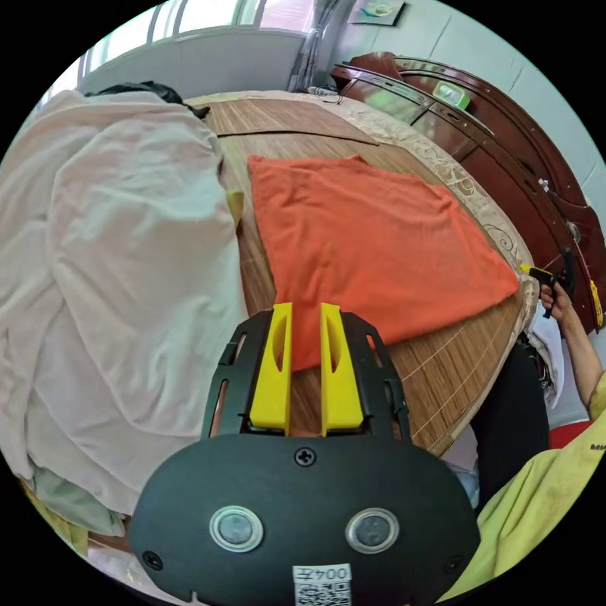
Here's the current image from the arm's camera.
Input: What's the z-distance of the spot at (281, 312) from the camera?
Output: 11.2 cm.
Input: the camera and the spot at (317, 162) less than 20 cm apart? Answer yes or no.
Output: No.
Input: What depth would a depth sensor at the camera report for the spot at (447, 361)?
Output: 20.8 cm.
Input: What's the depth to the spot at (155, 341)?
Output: 12.5 cm.
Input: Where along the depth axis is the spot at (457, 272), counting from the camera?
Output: 27.0 cm.
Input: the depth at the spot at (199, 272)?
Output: 16.7 cm.
